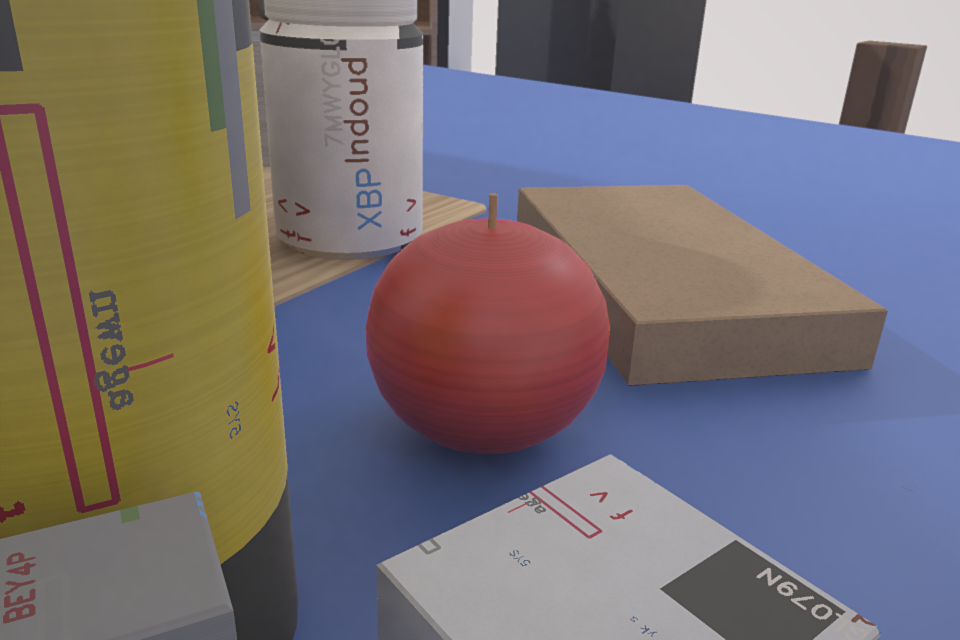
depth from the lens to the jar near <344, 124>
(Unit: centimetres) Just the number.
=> 36.3
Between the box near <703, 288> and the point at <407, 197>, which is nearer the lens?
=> box near <703, 288>
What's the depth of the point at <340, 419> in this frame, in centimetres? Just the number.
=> 26.5
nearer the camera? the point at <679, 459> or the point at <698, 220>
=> point at <679, 459>
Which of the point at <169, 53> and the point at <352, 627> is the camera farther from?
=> point at <352, 627>
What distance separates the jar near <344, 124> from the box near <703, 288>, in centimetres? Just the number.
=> 17.8
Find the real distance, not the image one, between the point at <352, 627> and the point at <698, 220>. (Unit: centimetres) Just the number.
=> 28.3
